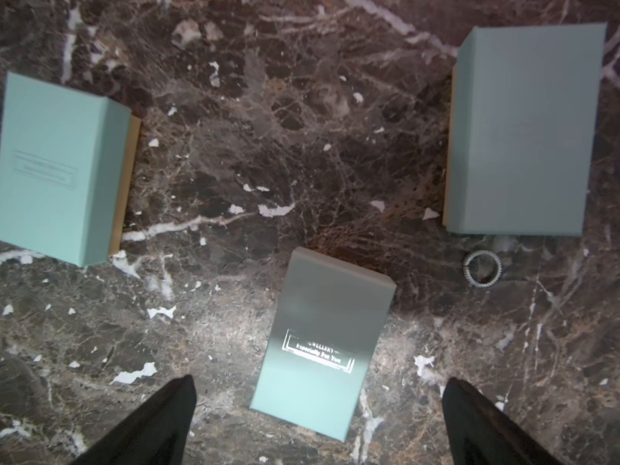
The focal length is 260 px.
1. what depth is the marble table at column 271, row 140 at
The camera is separated from the marble table at column 271, row 140 by 6 in.
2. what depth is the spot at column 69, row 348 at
The camera is separated from the spot at column 69, row 348 by 7 in.
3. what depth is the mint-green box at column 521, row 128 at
The camera is separated from the mint-green box at column 521, row 128 by 4 in.
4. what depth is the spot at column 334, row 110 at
The camera is separated from the spot at column 334, row 110 by 6 in.
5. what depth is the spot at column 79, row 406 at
The camera is separated from the spot at column 79, row 406 by 7 in.
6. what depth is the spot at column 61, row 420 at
The camera is separated from the spot at column 61, row 420 by 7 in.
